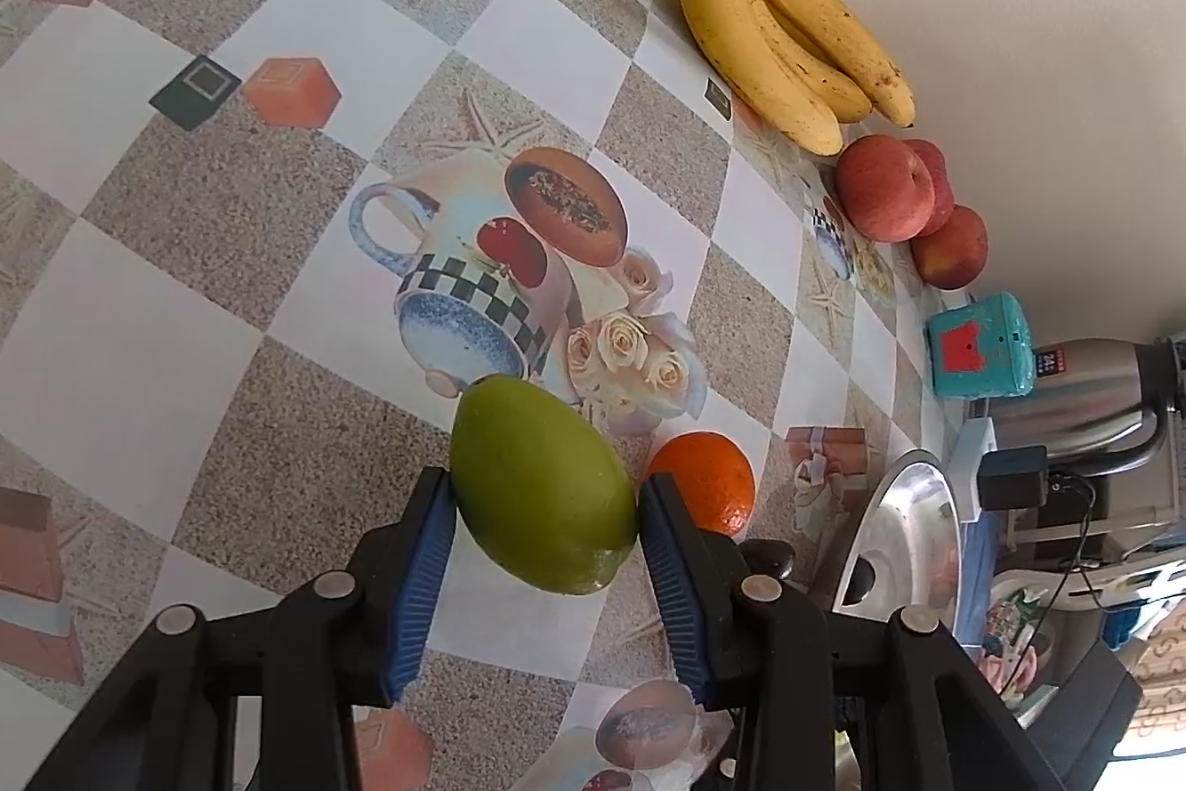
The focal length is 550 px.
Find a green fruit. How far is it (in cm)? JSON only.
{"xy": [543, 492], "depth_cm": 10.4}
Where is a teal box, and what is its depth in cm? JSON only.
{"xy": [978, 343], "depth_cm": 33.4}
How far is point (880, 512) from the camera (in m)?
0.28
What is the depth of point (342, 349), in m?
0.14
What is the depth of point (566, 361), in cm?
18.1
